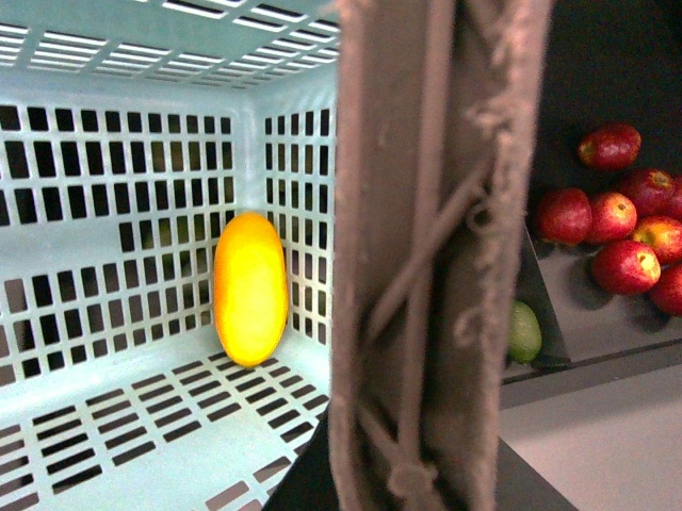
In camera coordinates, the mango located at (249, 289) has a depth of 293 mm.
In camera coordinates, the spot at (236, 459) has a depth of 244 mm.
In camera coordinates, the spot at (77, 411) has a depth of 277 mm.
